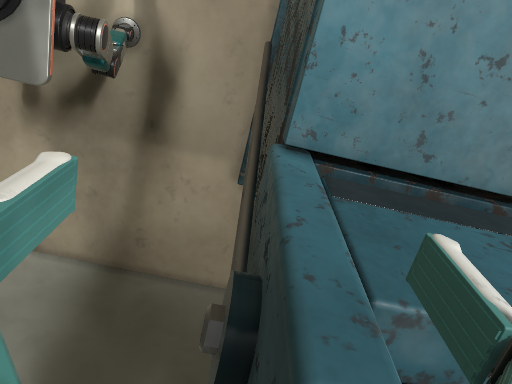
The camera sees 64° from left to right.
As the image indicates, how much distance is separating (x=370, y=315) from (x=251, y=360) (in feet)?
0.53

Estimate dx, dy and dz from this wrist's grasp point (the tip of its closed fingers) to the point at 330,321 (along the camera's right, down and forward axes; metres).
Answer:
(0.059, 0.088, 0.144)

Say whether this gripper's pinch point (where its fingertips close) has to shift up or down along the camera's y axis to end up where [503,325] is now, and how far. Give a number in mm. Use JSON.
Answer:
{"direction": "down", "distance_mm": 28}

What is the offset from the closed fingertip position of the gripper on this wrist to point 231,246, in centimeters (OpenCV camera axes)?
(-10.3, 22.1, 157.8)

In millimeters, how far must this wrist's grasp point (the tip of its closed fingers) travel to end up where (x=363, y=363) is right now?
171

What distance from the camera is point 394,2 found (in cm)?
62.7

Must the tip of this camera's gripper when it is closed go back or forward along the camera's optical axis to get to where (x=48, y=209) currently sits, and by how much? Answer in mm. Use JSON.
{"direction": "back", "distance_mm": 28}

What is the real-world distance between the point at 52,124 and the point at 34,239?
1.59m

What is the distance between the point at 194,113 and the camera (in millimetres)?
1528

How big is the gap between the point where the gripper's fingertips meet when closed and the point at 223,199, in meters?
1.50

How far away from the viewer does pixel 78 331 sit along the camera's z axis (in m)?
1.42

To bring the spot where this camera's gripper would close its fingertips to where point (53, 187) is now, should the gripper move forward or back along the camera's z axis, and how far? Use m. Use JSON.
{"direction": "back", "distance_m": 0.030}

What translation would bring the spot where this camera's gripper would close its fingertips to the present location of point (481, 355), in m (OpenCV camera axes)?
(0.071, 0.039, -0.045)

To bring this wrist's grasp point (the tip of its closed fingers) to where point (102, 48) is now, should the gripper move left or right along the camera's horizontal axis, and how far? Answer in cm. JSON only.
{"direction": "left", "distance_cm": 36.9}

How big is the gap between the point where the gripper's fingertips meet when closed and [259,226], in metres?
0.47

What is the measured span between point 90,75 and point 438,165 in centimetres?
124.1

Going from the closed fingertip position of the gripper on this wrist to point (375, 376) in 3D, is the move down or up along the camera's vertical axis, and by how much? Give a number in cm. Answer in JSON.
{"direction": "down", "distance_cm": 11.2}

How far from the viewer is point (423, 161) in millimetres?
727

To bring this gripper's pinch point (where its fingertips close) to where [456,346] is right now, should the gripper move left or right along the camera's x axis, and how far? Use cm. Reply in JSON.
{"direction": "right", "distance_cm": 6.9}

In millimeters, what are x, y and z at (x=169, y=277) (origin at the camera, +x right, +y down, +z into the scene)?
(-382, 378, 1812)
